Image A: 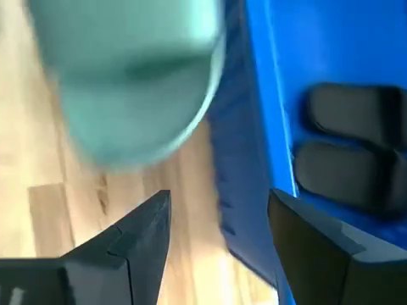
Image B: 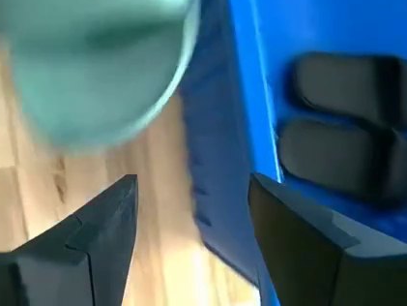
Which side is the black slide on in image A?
right
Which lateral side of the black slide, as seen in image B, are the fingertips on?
left
